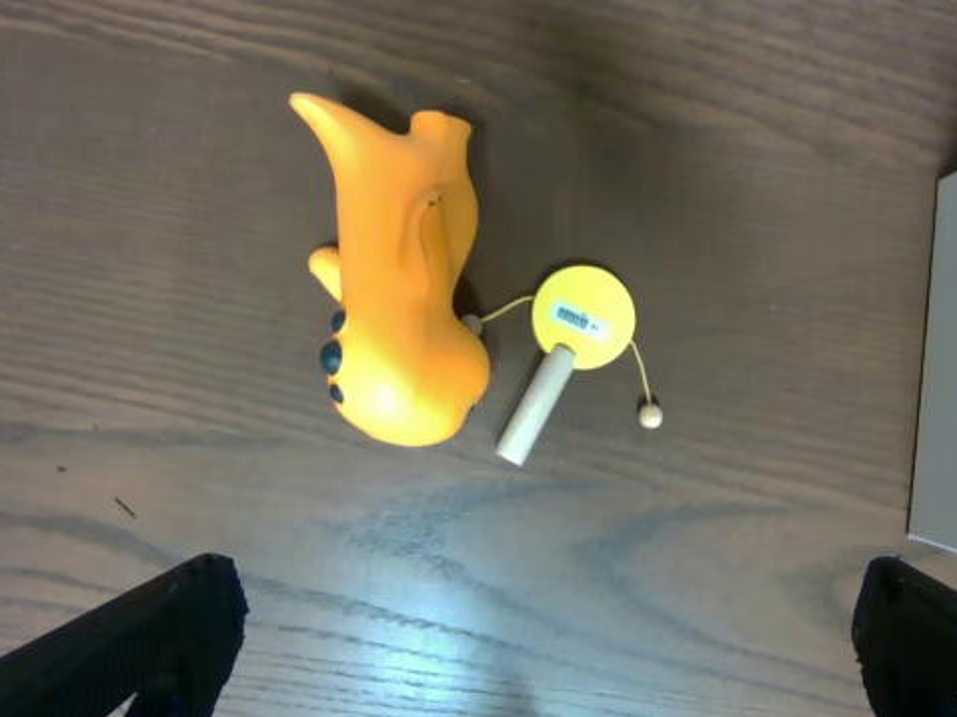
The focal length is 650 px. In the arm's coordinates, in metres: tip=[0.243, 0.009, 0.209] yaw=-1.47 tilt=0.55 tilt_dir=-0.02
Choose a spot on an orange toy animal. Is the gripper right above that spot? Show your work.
Orange toy animal: pixel (403, 357)
Going straight down, the gripper lands at: (502, 473)
Offset right in the picture ~ -0.040 m
Offset up in the picture ~ 0.049 m
Picture right, in the arm's axes = (cos(yaw), sin(yaw)) = (cos(-1.47), sin(-1.47)) = (0.101, -0.995)
Picture up, in the arm's axes = (-sin(yaw), cos(yaw)) = (0.995, 0.101)
Move = offset right * picture right + offset up * picture up = -0.040 * (0.101, -0.995) + 0.049 * (0.995, 0.101) = (0.045, 0.045) m
Goal = tip + move = (0.243, 0.009) + (0.045, 0.045) = (0.288, 0.054) m
Length of the move = sqrt(0.045**2 + 0.045**2) = 0.064 m
Lined up (within 0.02 m)? 0.064 >= 0.02, so no
